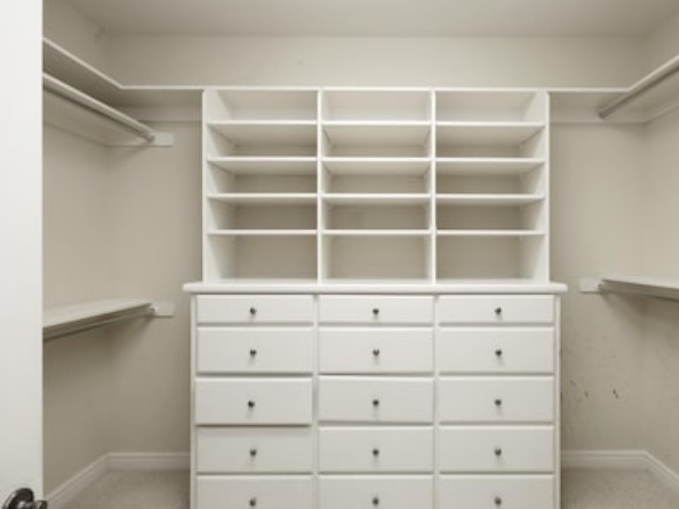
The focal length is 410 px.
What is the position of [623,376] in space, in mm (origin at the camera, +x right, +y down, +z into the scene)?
(1683, 716, 2243)

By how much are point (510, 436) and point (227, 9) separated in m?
2.54

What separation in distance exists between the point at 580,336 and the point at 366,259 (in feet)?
4.40

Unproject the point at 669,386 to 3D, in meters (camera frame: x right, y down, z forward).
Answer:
(1.80, 0.71, 2.04)

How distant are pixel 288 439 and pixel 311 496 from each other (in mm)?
270

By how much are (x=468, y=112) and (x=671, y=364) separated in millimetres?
1761

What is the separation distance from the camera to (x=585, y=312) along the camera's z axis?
2.27m

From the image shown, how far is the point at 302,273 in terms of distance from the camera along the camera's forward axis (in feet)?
8.06

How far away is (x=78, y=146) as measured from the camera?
7.59 ft

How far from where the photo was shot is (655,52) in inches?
83.8

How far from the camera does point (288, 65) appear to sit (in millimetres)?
2415

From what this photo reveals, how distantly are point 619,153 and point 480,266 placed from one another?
1063 mm

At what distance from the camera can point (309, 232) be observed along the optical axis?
1995 mm

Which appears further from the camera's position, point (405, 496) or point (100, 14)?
point (100, 14)

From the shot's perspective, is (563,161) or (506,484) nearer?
(506,484)

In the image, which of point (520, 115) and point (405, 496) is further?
point (520, 115)

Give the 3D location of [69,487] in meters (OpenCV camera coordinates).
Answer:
(-1.35, 1.18, 2.26)

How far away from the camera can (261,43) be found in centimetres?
244

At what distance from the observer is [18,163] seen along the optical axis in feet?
2.25

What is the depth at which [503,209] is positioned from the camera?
7.66ft

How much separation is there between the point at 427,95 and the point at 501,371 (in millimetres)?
1397
